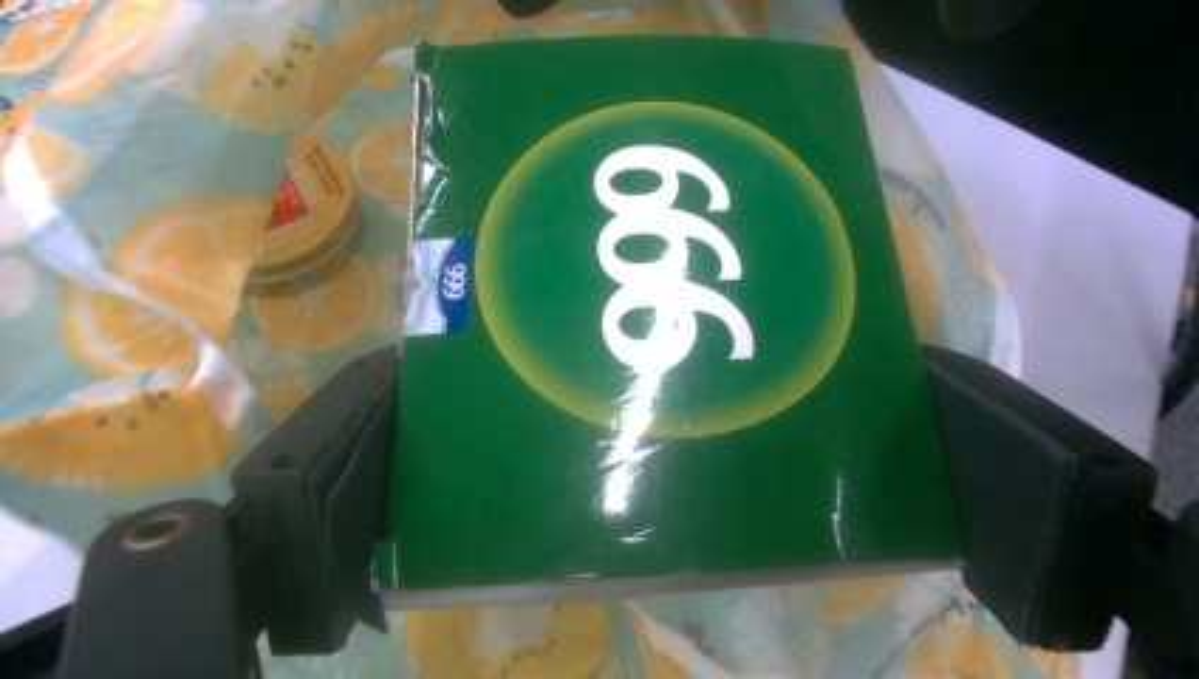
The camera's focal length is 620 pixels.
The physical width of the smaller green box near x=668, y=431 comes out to 0.065 metres.
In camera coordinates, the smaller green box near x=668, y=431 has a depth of 0.073 metres.
